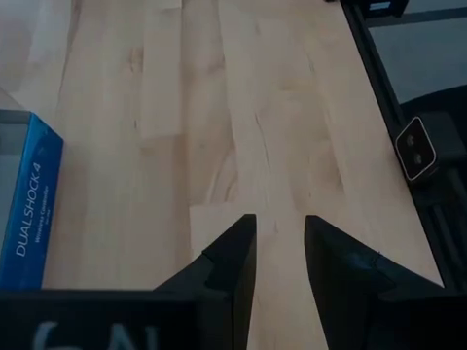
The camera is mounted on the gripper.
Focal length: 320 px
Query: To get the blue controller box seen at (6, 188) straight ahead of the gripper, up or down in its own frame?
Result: down
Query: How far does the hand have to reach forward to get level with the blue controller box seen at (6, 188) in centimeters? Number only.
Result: 12.8
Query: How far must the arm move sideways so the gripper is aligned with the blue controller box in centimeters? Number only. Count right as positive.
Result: -20.5
